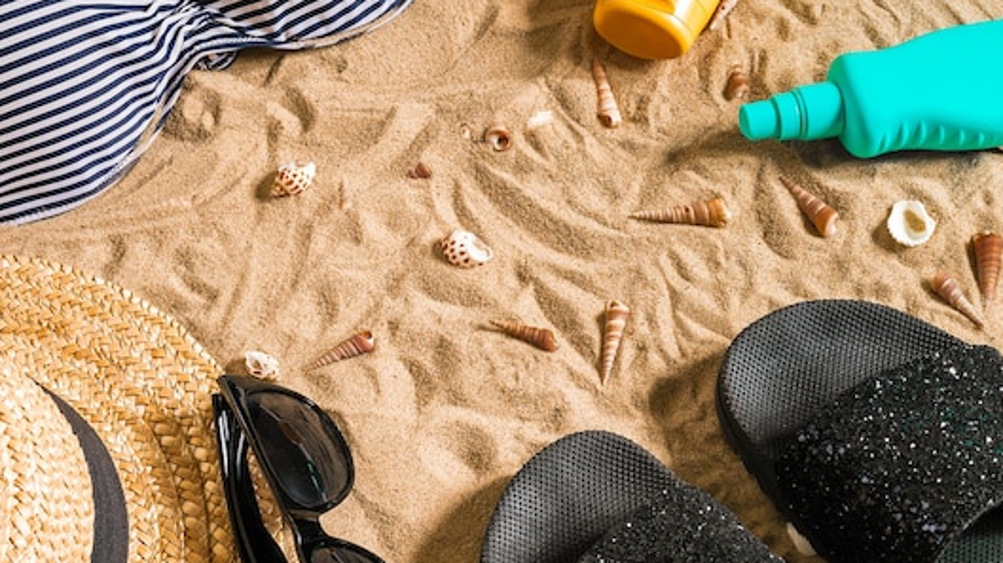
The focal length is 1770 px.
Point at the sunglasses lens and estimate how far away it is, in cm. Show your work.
Pixel: (300, 450)
Opposite edges: (258, 393), (338, 501)
Size in pixels = sqrt((338 - 258)^2 + (501 - 393)^2) = 134 px
Physical size: about 5.3 cm
Distance from the camera = focal length * physical size / size in pixels = 1770 * 5.3 / 134 = 70.0 cm
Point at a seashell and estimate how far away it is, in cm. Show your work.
Pixel: (691, 213)
Opposite edges: (630, 215), (729, 213)
Size in pixels = sqrt((729 - 630)^2 + (215 - 213)^2) = 99 px
Physical size: about 4.5 cm
Distance from the camera = focal length * physical size / size in pixels = 1770 * 4.5 / 99 = 80.5 cm
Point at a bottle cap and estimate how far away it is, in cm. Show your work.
Pixel: (647, 16)
Opposite edges: (598, 4), (702, 29)
Size in pixels = sqrt((702 - 598)^2 + (29 - 4)^2) = 107 px
Physical size: about 5.0 cm
Distance from the camera = focal length * physical size / size in pixels = 1770 * 5.0 / 107 = 82.7 cm
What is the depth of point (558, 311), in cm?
78.7
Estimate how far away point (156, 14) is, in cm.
85.7
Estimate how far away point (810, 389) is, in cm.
73.8
